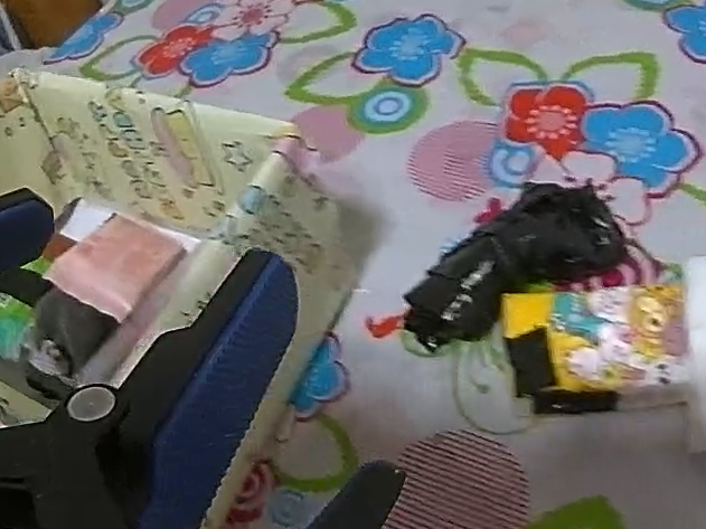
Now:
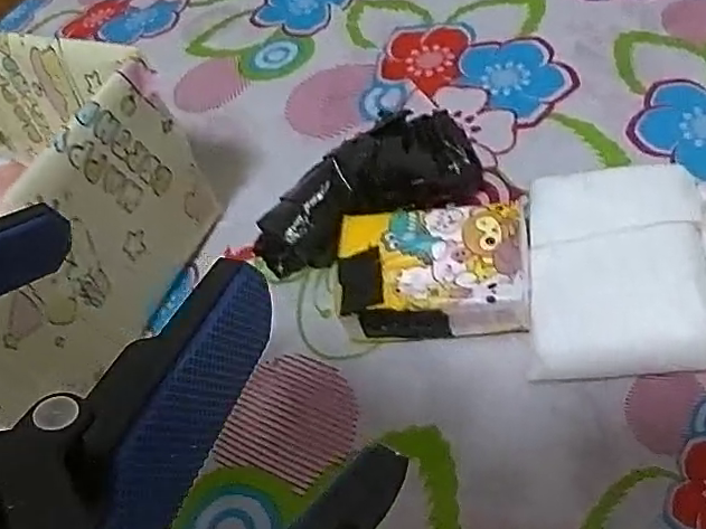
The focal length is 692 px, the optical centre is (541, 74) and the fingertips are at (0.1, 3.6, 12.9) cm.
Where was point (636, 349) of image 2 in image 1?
out of view
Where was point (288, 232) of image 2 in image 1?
[446, 310]
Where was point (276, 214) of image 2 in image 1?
[427, 289]
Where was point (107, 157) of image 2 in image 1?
[268, 242]
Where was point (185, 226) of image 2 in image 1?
[327, 297]
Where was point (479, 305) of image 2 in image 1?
[651, 386]
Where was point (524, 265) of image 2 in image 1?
[689, 346]
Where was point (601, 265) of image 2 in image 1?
out of view
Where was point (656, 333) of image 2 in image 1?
out of view
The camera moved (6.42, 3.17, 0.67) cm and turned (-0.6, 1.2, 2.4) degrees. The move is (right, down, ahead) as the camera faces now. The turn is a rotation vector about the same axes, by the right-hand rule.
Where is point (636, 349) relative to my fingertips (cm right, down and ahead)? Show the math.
Match in image 1: out of view, so can't triangulate
Depth by eye ≈ 22.7 cm
Right of the camera ≈ 3.3 cm
Down from the camera ≈ 9.6 cm
From the fingertips = (right, down, depth) - fingertips = (3.3, 9.6, 22.7) - (0.1, 3.6, 12.9) = (3.2, 6.0, 9.8) cm
Between the fingers? no
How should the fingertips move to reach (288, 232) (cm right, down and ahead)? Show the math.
Match in image 1: (446, 310)
Lens distortion: too large to triangulate
Depth by eye ≈ 26.7 cm
Right of the camera ≈ -10.5 cm
Down from the camera ≈ 6.5 cm
From the fingertips = (right, down, depth) - fingertips = (-10.5, 6.5, 26.7) - (0.1, 3.6, 12.9) = (-10.6, 2.9, 13.8) cm
Between the fingers? no
